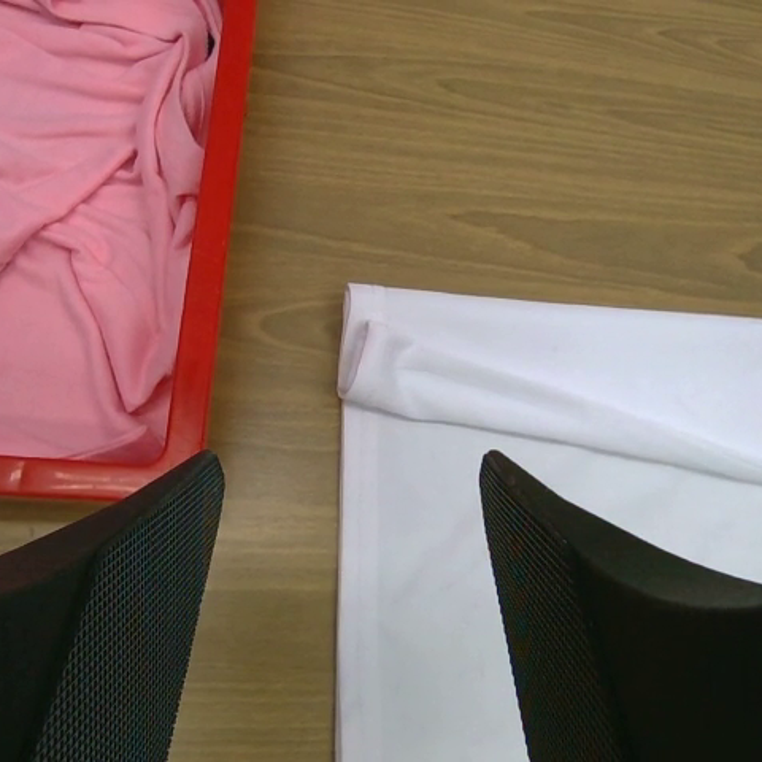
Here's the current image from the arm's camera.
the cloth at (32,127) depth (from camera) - 32 centimeters
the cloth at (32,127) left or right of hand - Left
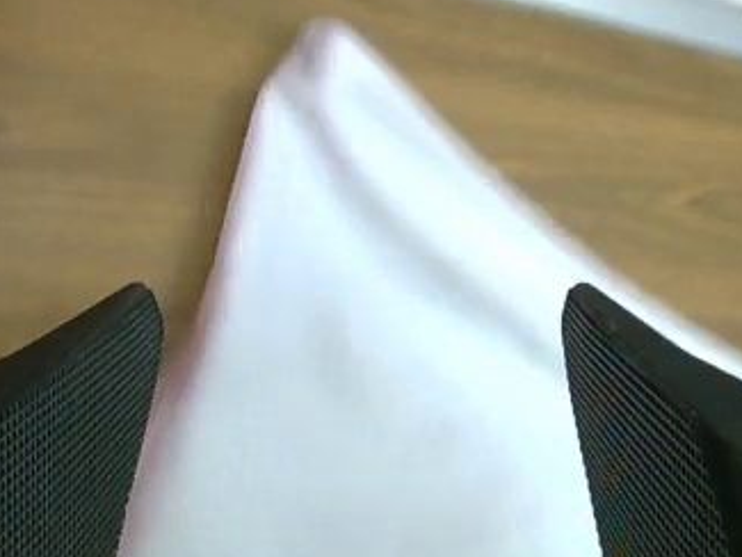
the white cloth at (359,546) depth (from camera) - 26 centimeters
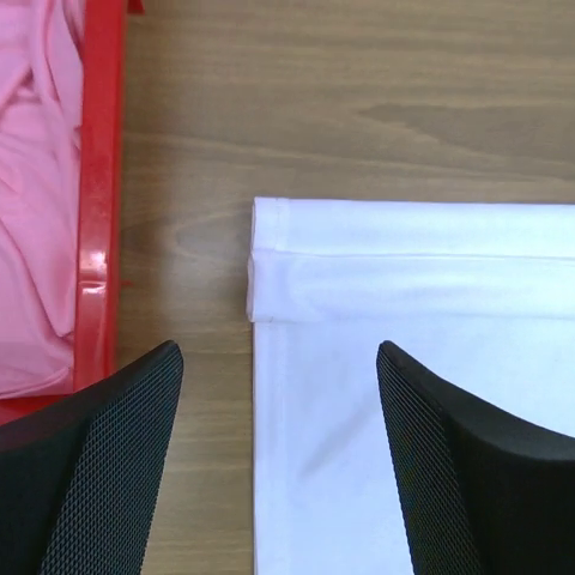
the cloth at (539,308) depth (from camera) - 29 centimeters
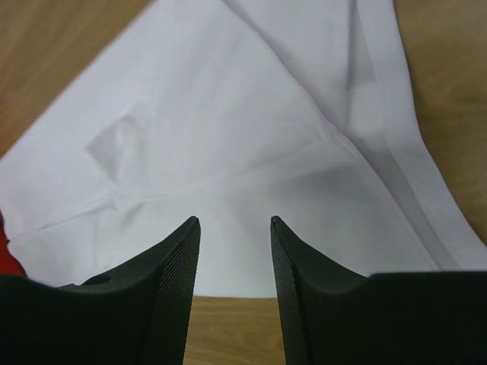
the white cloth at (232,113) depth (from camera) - 19 centimeters
